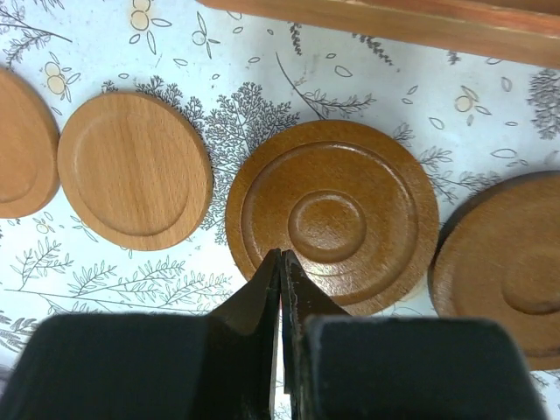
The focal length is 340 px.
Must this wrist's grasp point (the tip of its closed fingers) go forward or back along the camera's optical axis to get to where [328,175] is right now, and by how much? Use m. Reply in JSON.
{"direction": "forward", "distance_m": 0.021}

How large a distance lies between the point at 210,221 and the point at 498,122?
15.5 cm

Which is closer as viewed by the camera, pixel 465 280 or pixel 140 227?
pixel 465 280

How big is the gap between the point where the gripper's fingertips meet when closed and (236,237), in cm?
4.4

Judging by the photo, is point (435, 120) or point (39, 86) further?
point (39, 86)

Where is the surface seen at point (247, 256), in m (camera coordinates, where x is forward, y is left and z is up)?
(0.188, 0.020, -0.023)

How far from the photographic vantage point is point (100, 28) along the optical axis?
17.2 centimetres

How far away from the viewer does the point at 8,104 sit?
0.185 m

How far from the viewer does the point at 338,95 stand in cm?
16.6

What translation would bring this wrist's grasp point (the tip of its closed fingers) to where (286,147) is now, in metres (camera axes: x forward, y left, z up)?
(0.017, -0.002, 0.051)

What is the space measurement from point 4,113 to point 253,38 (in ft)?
0.474

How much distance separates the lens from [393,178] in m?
0.165

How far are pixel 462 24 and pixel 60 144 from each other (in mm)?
198

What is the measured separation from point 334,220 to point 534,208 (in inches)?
3.70

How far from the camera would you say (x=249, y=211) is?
7.08 inches

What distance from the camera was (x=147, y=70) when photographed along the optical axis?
0.575 ft

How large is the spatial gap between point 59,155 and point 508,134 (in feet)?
0.766

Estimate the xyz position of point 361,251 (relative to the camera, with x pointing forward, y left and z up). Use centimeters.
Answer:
(17.9, -4.1, -2.0)

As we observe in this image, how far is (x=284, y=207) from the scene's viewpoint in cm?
17.8

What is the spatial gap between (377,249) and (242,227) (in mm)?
72

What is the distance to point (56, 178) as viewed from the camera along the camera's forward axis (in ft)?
0.645

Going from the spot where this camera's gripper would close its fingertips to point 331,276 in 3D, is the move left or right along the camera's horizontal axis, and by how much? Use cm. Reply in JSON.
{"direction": "right", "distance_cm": 2.7}

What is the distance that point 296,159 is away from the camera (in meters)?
0.169

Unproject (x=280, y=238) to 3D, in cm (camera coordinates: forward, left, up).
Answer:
(18.3, 0.1, -1.3)

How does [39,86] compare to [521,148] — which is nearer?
[521,148]
